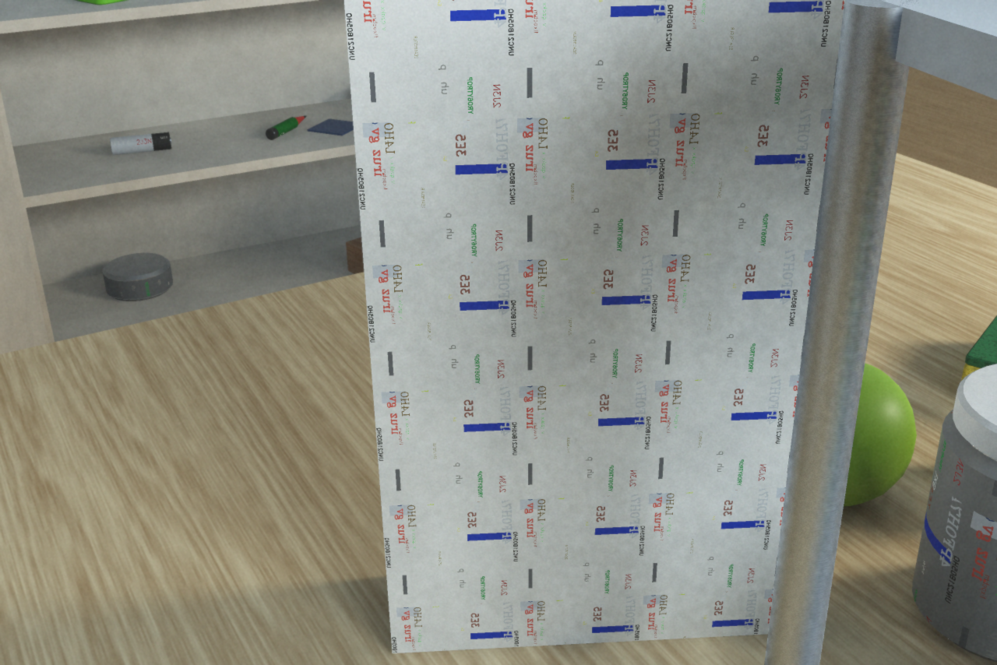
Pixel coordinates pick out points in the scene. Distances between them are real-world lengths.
Checking: how far is pixel (869, 634) from pixel (531, 230)?
0.246 meters or so.
Checking: how far is pixel (361, 275) from pixel (142, 261)?
0.736 meters or so.
Checking: how far is pixel (482, 114) from pixel (724, 589)?
0.234 meters or so.
From the camera's viewpoint, is pixel (482, 114) closer in than pixel (361, 275)?
Yes.
Estimate how far from the lens pixel (724, 589) is.
Its depth is about 0.491 meters.
